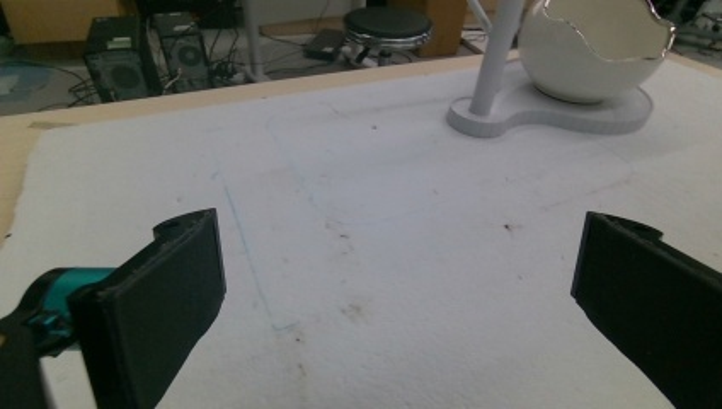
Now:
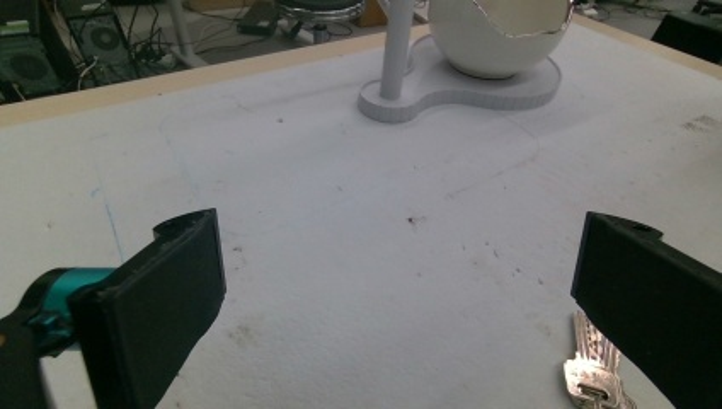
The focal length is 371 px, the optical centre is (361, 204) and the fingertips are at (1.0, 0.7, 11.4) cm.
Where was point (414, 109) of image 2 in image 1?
[503, 126]
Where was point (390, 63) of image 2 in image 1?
[485, 80]
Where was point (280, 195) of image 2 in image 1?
[379, 192]
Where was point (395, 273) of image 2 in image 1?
[496, 273]
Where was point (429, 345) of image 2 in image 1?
[536, 344]
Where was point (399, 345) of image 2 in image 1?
[505, 340]
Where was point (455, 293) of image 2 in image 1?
[558, 299]
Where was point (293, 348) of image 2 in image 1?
[403, 330]
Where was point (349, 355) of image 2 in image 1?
[457, 343]
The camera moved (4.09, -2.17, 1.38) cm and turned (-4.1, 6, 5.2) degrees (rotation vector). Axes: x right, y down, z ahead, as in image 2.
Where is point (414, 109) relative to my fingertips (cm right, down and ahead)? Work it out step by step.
Same point in image 1: (503, 126)
Lens distortion: small
With the camera's turn undone = (503, 126) rotated by (4.1, -6, -5.2) degrees = (454, 90)
Parallax in x = 454 − 414 = 40 px
Pixels from centre = 454 − 361 = 93 px
Depth = (focal length × move right − pixels from centre × move ahead) ÷ parallax = (371 × 4.09 − 93 × 1.38) ÷ 40 = (1517.39 − 128.34) ÷ 40 = 1389.05 ÷ 40 = 34.7 cm
Right of the camera = (x − centre x) × depth ÷ focal length = (414 − 361) × 34.7 ÷ 371 = 5.0 cm
Down from the camera = (y − centre y) × depth ÷ focal length = (109 − 204) × 34.7 ÷ 371 = -8.9 cm
Offset = (right, down, depth) − fingertips = (5.0, -8.9, 34.7) − (1.0, 0.7, 11.4) = (4.0, -9.6, 23.3) cm
Would closing now pinch that exact spot? no
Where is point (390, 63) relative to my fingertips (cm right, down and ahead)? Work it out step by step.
Same point in image 1: (485, 80)
Lens distortion: small
With the camera's turn undone = (485, 80) rotated by (4.1, -6, -5.2) degrees = (433, 45)
Parallax in x = 433 − 390 = 43 px
Pixels from centre = 433 − 361 = 72 px
Depth = (focal length × move right − pixels from centre × move ahead) ÷ parallax = (371 × 4.09 − 72 × 1.38) ÷ 43 = (1517.39 − 99.36) ÷ 43 = 1418.03 ÷ 43 = 33.0 cm
Right of the camera = (x − centre x) × depth ÷ focal length = (390 − 361) × 33.0 ÷ 371 = 2.6 cm
Down from the camera = (y − centre y) × depth ÷ focal length = (63 − 204) × 33.0 ÷ 371 = -12.5 cm
Offset = (right, down, depth) − fingertips = (2.6, -12.5, 33.0) − (1.0, 0.7, 11.4) = (1.6, -13.2, 21.6) cm
Would closing now pinch that exact spot? no
